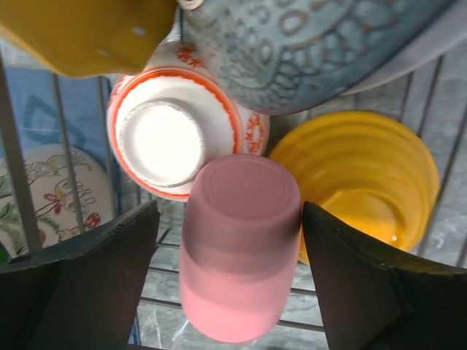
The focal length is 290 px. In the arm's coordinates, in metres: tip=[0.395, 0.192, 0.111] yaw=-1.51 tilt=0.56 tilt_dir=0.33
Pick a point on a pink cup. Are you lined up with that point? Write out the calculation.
Pink cup: at (241, 244)
Where the gripper would land: (228, 208)
Error right in the image ≈ 0.011 m
Error up in the image ≈ -0.004 m
Image right, in the arm's axes = (cos(yaw), sin(yaw)) = (cos(-1.51), sin(-1.51)) = (0.061, -0.998)
Image up, in the arm's axes = (-sin(yaw), cos(yaw)) = (0.998, 0.061)
Move = error right × image right + error up × image up = 0.011 × (0.061, -0.998) + (-0.004) × (0.998, 0.061) = (-0.003, -0.011) m
Goal = tip + move = (0.395, 0.192) + (-0.003, -0.011) = (0.392, 0.181) m
Length of the move = √((-0.003)² + (-0.011)²) = 0.011 m
Lined up (within 0.02 m)? 0.011 < 0.02, so yes
